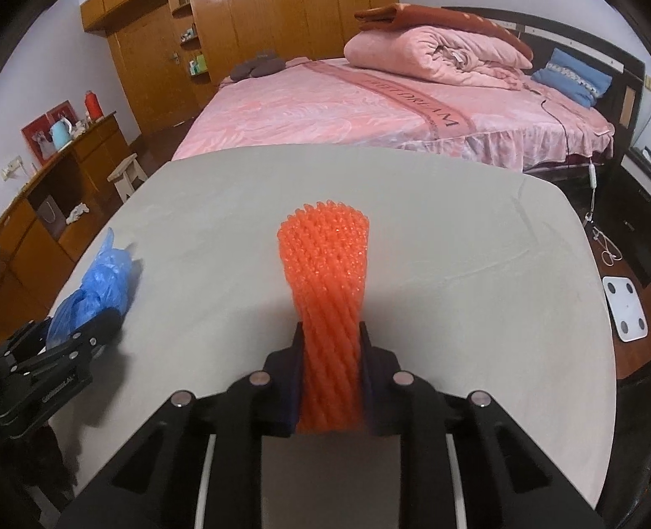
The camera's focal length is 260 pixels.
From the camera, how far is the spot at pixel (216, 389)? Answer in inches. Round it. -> Along the camera's viewing axis, the spot at pixel (216, 389) is 5 inches out.
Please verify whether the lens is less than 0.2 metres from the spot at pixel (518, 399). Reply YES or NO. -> YES
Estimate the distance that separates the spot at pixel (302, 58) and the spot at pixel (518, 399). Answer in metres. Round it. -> The distance of the spot at pixel (302, 58) from the spot at pixel (518, 399) is about 1.99 metres.
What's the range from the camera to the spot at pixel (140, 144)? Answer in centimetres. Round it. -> The distance between the lens and the spot at pixel (140, 144) is 255 centimetres.
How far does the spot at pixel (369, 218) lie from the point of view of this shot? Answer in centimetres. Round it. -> Relative to the camera, the spot at pixel (369, 218) sits at a depth of 18 centimetres.
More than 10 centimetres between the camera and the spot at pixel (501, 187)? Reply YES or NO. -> YES
